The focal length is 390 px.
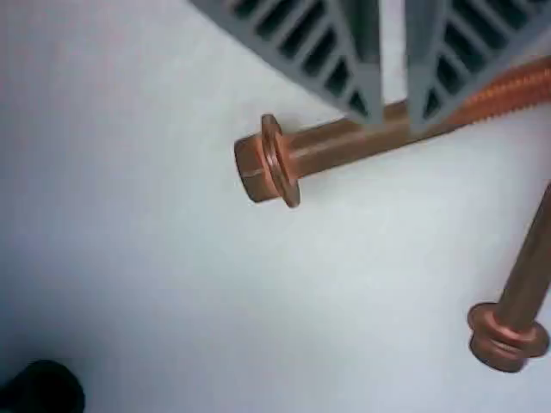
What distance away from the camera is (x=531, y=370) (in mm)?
165

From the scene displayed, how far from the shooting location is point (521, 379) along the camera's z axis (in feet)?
0.535

